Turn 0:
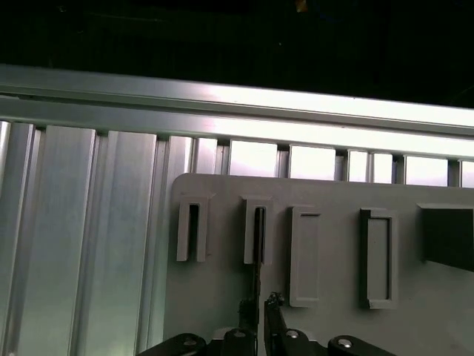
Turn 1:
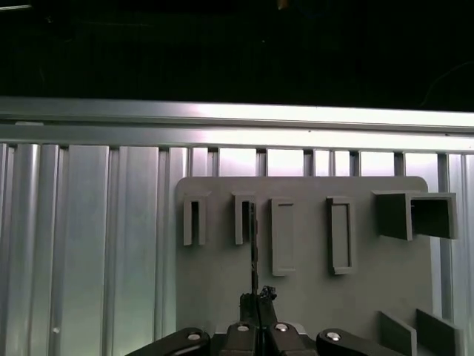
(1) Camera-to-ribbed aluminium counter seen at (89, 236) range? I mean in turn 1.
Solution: ~228mm
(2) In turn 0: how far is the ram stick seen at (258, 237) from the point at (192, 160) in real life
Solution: ~67mm
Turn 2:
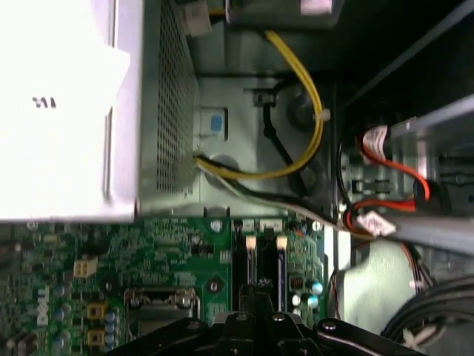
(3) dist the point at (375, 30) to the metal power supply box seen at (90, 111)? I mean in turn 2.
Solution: ~152mm
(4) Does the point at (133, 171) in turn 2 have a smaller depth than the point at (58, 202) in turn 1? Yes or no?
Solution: yes
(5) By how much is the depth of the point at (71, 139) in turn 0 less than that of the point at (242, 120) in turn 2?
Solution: 44mm
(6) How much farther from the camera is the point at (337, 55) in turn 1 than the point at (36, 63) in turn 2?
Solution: 959mm
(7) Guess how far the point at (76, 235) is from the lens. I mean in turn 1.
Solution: ~227mm
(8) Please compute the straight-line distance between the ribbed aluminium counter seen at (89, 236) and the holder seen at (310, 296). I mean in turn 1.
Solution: ~180mm
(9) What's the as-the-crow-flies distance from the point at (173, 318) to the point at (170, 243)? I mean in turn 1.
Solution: ~57mm
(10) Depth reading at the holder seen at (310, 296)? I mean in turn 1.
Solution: ~230mm
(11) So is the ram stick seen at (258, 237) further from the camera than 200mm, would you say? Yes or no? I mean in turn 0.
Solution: no
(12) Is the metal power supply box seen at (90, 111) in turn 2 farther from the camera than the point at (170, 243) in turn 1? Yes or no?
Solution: no
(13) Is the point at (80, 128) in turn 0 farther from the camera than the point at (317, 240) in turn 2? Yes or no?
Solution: no
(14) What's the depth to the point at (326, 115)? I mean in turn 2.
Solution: ~153mm
